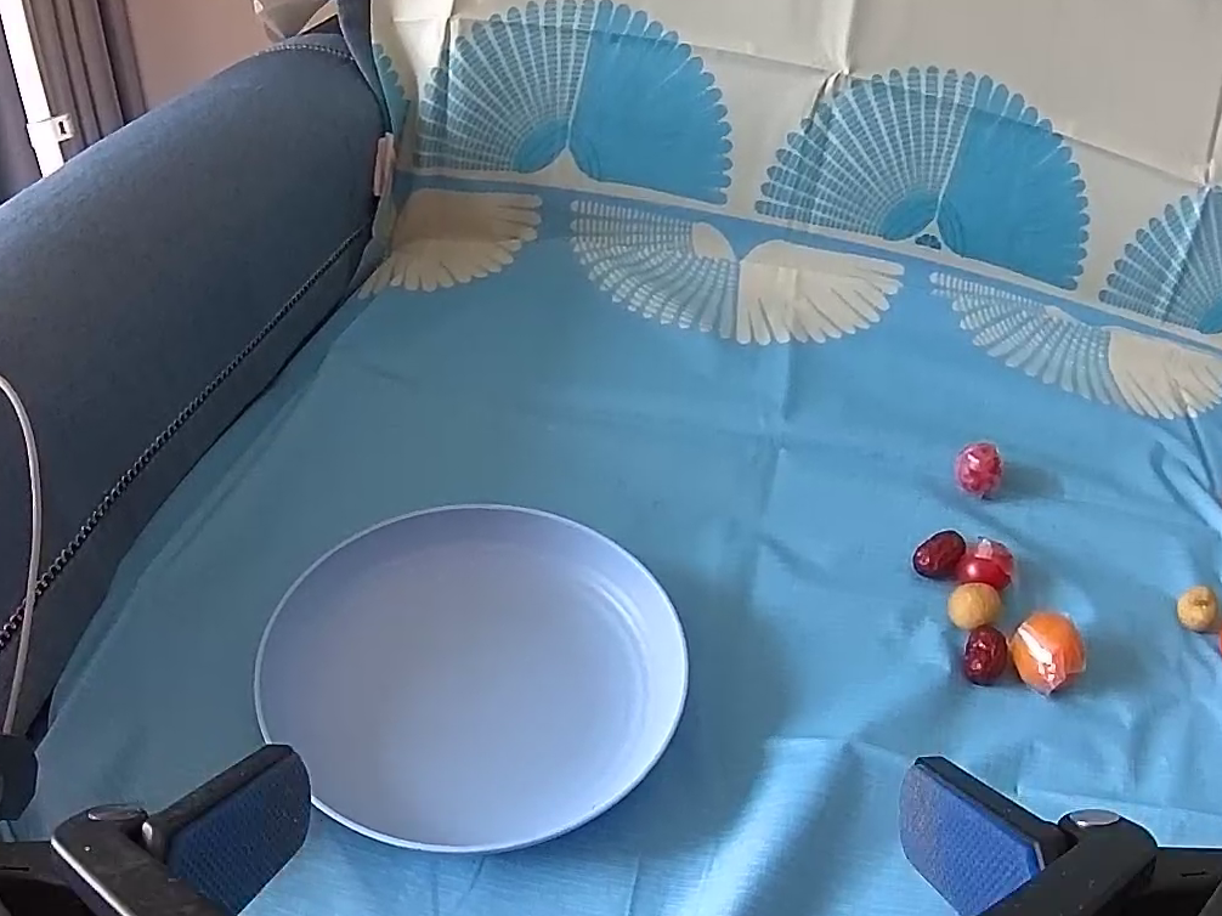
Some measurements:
I'd like to know the width of the plate at [475, 677]. In mm, please. -> ~201 mm
Give the depth of the plate at [475, 677] relative to the camera. In mm, please. -> ~430 mm
What's the distance from my viewpoint to the blue sofa armrest at [143, 288]? In mm, please. -> ~471 mm
Find the distance between the light blue cloth at [779, 485] and the camera. In mm, please. -> ~540 mm
